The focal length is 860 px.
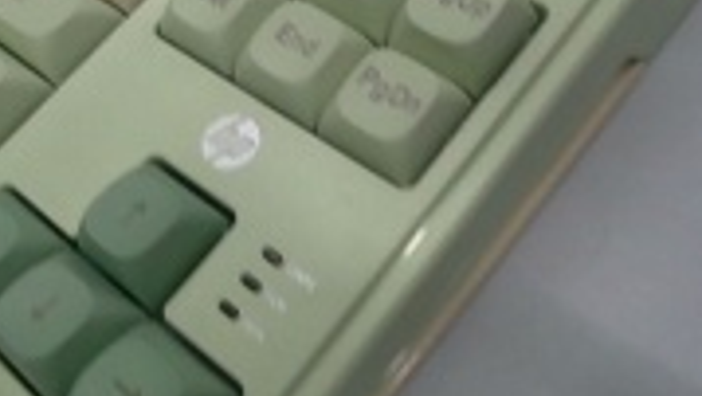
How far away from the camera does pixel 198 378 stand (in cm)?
11.9

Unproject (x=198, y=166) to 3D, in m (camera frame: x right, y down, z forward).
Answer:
(-0.025, -0.005, 0.137)

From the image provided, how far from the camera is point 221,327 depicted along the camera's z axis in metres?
0.124

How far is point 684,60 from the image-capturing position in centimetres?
16.4

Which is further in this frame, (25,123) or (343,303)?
(25,123)

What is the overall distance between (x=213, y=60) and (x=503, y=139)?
0.165 feet

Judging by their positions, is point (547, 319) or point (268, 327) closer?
point (268, 327)

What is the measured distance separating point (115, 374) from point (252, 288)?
0.074 feet

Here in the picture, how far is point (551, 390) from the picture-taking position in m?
0.139

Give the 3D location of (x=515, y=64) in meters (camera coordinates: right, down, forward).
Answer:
(0.026, -0.021, 0.135)

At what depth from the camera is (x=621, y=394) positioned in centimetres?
13.7

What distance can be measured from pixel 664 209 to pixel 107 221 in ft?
0.305

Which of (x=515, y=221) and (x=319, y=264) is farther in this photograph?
(x=515, y=221)

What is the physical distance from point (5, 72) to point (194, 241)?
0.166ft

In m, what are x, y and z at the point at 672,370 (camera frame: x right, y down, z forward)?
(0.049, 0.026, 0.138)

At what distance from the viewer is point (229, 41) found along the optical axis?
14.1cm

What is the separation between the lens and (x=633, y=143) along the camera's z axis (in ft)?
0.515

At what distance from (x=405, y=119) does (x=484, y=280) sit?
36mm

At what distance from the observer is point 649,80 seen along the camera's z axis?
0.163 m

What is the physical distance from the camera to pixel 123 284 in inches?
5.03
